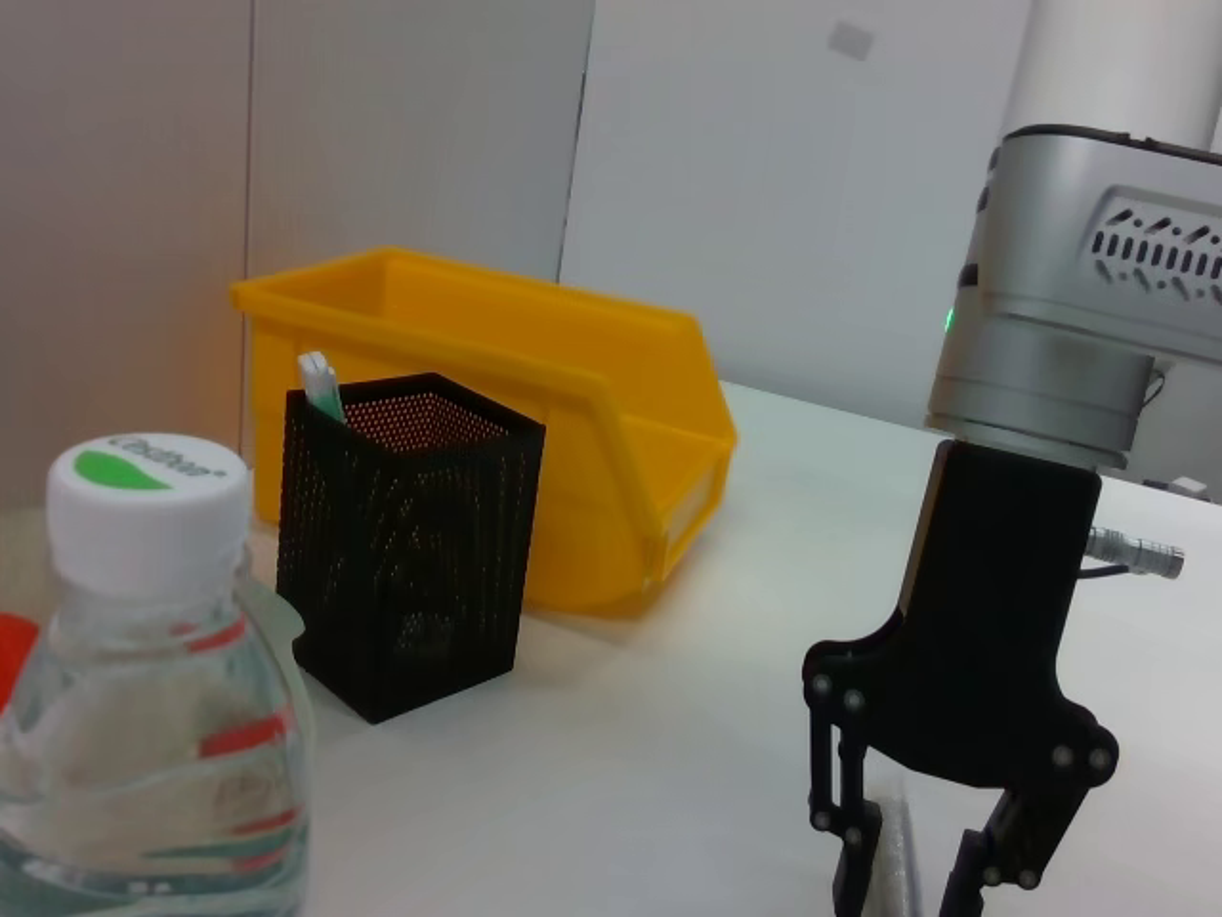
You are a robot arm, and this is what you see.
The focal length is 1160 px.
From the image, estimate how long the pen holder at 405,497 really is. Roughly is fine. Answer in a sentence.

That's around 136 millimeters.

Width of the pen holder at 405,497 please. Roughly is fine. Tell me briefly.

About 97 millimeters.

